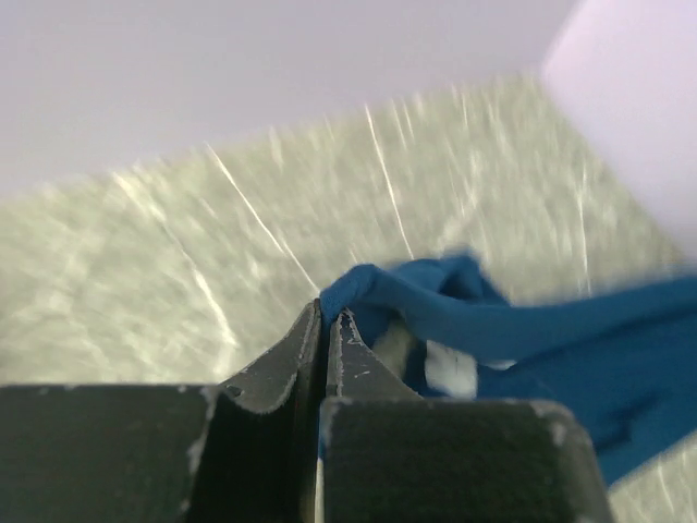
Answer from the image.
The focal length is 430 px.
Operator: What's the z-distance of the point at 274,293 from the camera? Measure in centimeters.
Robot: 49 centimeters
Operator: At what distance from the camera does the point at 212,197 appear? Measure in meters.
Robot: 0.54 meters
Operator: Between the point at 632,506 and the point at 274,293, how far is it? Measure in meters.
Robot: 0.45 meters
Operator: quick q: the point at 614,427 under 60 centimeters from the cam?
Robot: yes
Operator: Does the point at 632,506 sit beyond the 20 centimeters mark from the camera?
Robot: yes
